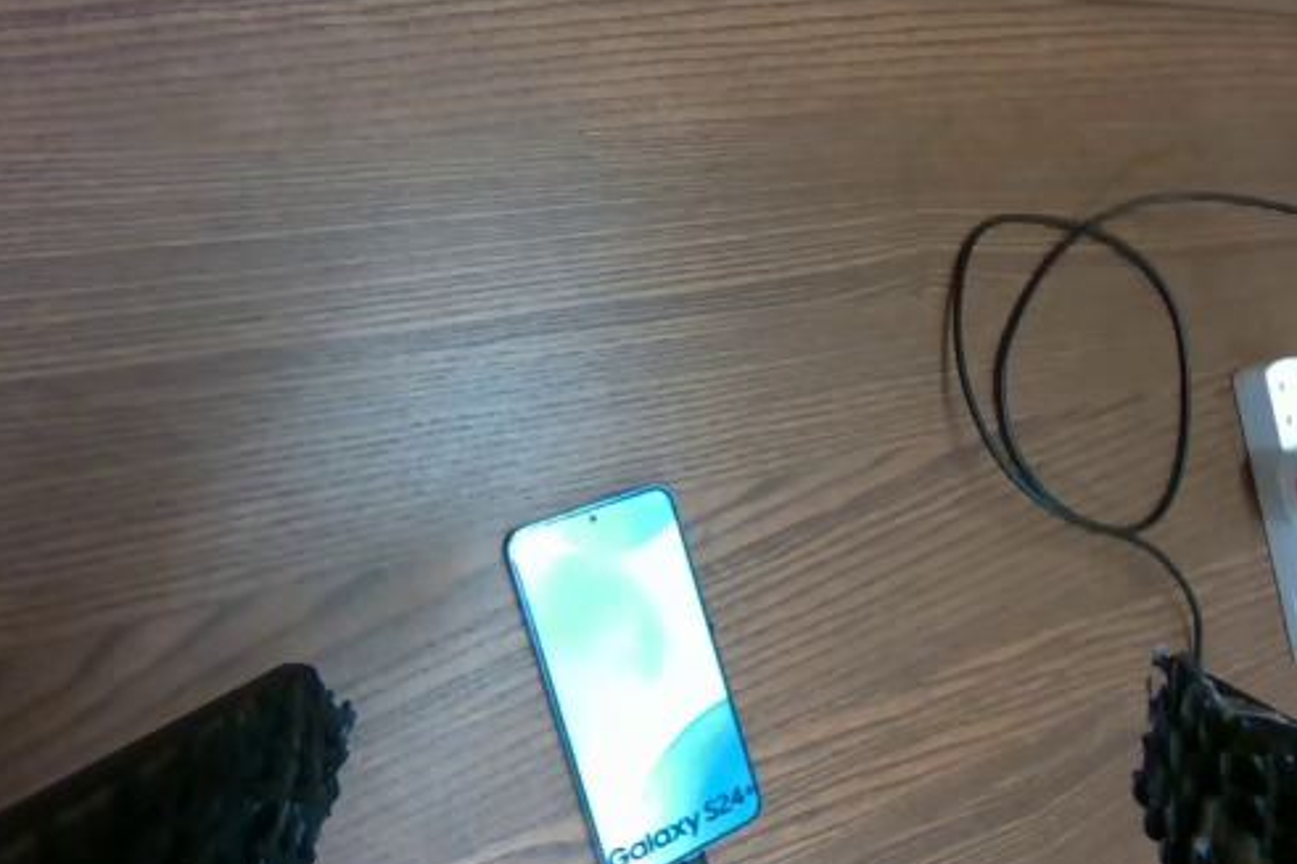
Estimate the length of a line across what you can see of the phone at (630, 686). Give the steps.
Physical size ≈ 7.4 cm
Edges: (556, 709), (720, 659)
Size in the image = √((720 - 556)² + (709 - 659)²) = 171 px
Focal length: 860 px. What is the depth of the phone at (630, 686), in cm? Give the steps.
Depth = focal length × physical size / size in the image = 860 × 7.4 / 171 = 37.2 cm
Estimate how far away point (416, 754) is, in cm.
33.6
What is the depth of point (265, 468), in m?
0.324
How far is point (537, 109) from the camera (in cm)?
38.6
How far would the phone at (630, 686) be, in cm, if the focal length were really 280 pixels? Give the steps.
Depth = focal length × physical size / size in the image = 280 × 7.4 / 171 = 12.1 cm
